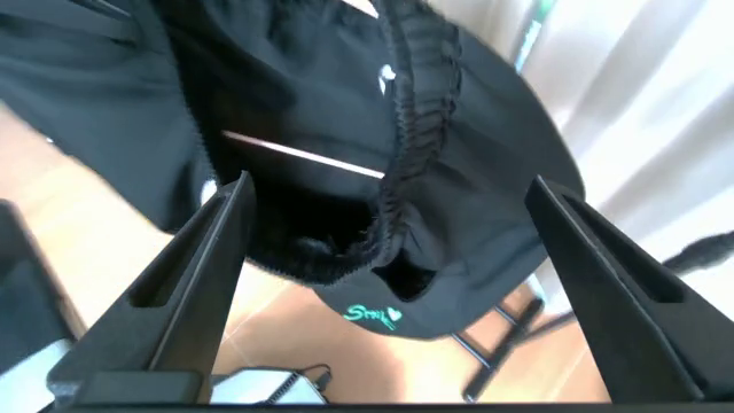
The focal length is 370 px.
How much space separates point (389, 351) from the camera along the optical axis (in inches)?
46.81

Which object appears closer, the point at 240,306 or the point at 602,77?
the point at 602,77

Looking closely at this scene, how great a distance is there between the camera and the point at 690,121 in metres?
0.582

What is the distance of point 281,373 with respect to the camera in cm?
93.7

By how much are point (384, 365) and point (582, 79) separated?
0.949 meters

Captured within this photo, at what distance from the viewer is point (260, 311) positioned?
1.255 m

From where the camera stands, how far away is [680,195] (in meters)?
0.629

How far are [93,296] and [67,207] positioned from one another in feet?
1.329

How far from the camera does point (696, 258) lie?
0.436 meters

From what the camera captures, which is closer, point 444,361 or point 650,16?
point 650,16

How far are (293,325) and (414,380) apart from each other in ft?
1.405

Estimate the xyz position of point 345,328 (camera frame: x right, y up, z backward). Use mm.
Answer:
(-65, -407, -1222)

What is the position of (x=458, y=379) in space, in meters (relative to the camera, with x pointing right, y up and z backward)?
(0.288, -0.541, -1.146)

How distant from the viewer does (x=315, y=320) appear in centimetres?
123.9

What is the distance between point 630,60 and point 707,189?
0.791 ft

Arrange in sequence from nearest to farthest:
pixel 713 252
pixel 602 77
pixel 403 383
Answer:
pixel 713 252, pixel 602 77, pixel 403 383

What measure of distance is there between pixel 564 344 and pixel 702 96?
90.4cm

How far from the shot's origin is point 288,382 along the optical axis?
910 millimetres

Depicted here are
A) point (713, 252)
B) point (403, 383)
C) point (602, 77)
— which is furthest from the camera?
point (403, 383)

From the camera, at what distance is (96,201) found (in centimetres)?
138.8

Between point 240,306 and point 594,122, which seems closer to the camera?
point 594,122

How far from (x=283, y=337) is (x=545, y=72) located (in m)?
1.051

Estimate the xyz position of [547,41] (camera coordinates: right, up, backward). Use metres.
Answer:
(0.306, 0.274, -0.617)
